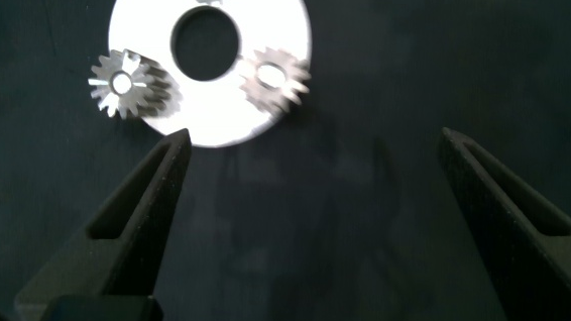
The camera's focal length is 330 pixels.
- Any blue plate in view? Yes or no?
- no
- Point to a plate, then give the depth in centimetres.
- (279, 22), 21.8 centimetres
